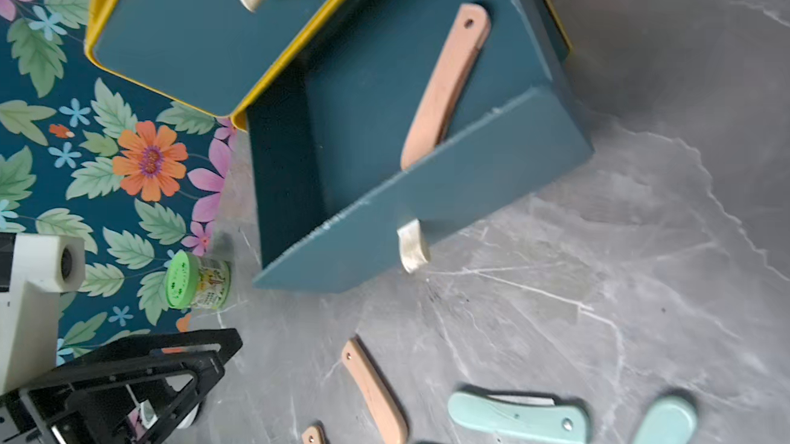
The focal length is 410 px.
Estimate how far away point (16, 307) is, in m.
0.22
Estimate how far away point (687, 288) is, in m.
0.23
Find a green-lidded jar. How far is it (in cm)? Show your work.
Location: (197, 283)
Endpoints: (166, 276), (228, 290)
Apparent size = √((228 - 166)² + (290 - 276)²) = 64 px
Real size ≈ 8.1 cm
Depth = focal length · real size / apparent size = 410 · 8.1 / 64 = 51.9 cm
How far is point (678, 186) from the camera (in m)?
0.23
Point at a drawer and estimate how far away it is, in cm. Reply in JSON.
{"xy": [330, 117], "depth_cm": 30.8}
